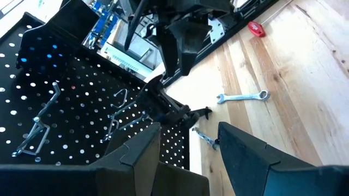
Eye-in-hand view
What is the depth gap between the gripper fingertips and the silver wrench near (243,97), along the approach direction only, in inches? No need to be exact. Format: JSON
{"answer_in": 11}
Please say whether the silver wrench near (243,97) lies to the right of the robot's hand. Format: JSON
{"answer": true}
